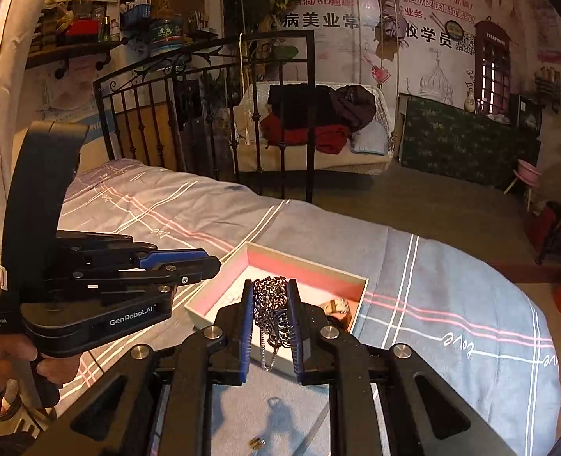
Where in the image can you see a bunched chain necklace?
(271, 304)

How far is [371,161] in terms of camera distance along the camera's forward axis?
4.514ft

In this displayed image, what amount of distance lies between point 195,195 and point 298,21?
99.37 inches

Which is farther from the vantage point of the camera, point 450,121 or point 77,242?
point 450,121

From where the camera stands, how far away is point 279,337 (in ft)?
0.38

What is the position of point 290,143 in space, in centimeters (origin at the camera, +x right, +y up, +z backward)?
(7.0, 55.0, -149.7)

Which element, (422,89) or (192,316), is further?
(422,89)

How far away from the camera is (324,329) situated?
0.268 ft

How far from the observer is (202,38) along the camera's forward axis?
1.77 metres

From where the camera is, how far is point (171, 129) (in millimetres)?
1063

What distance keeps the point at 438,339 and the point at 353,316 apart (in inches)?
5.41

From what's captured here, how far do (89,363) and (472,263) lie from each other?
68.6 cm

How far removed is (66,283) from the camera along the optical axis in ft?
0.28

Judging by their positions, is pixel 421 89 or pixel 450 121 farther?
pixel 421 89

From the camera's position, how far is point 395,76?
199.4 cm

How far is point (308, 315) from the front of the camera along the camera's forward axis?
0.09 meters

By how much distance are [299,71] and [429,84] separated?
148.5 cm

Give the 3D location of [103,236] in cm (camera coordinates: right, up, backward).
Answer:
(-14.3, -0.8, -15.6)
